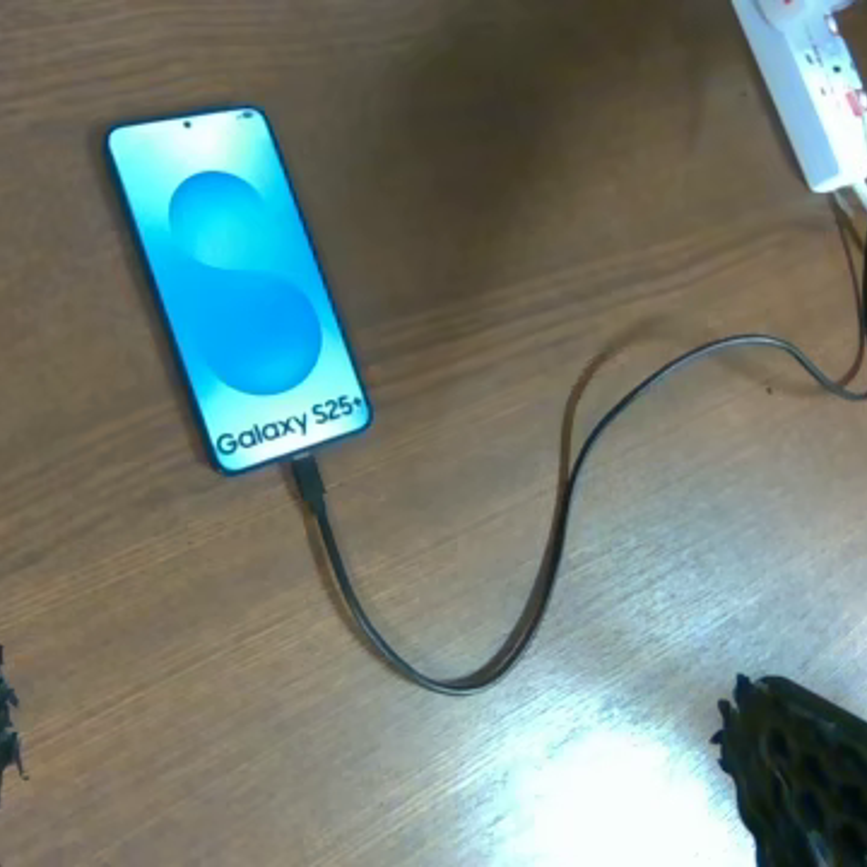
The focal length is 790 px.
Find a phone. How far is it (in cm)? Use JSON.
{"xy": [266, 360], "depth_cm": 34.3}
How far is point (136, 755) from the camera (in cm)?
30.3
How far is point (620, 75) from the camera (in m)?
0.464
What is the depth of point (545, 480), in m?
0.396
